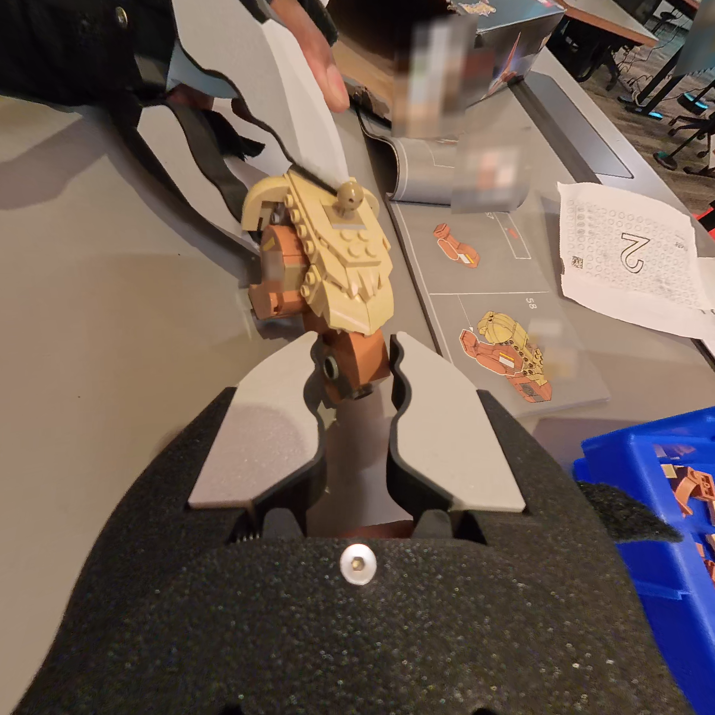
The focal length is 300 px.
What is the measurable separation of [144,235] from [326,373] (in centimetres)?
14.6

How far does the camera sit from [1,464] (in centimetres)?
12.1

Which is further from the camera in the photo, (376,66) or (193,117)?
(376,66)

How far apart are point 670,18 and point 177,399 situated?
18.179ft

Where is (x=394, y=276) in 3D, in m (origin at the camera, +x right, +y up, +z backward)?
(0.028, 0.060, -0.221)

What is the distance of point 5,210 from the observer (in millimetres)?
167

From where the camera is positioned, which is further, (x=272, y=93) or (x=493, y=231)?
(x=493, y=231)

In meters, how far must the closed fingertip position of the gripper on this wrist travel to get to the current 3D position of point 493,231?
0.203

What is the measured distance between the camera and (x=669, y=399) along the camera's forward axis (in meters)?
0.237

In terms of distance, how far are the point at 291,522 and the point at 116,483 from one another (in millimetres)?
116

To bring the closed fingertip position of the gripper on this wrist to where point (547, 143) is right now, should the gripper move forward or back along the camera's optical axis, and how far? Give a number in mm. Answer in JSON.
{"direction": "forward", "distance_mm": 246}

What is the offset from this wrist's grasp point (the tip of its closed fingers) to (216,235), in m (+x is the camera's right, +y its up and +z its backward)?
(-0.092, 0.070, -0.052)

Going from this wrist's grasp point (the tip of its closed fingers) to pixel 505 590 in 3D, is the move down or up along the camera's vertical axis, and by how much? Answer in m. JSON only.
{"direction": "down", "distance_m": 0.046}

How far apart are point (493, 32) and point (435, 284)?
0.281 metres

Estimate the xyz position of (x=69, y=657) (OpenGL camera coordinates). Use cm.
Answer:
(-4.1, -4.3, -4.3)

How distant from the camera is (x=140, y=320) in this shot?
0.526 feet

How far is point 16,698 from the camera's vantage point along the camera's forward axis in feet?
0.318

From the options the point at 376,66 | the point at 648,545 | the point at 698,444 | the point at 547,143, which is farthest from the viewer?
the point at 547,143

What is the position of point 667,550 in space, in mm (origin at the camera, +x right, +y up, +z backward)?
(128, -80, -124)

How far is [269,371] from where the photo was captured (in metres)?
0.100

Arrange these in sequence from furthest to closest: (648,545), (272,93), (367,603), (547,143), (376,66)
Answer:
(547,143) → (376,66) → (648,545) → (272,93) → (367,603)

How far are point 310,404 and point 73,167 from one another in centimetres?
23.4

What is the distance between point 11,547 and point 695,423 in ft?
0.903

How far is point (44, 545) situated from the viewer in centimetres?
11.4

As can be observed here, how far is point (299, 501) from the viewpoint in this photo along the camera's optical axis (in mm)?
72

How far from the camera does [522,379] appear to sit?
0.205m
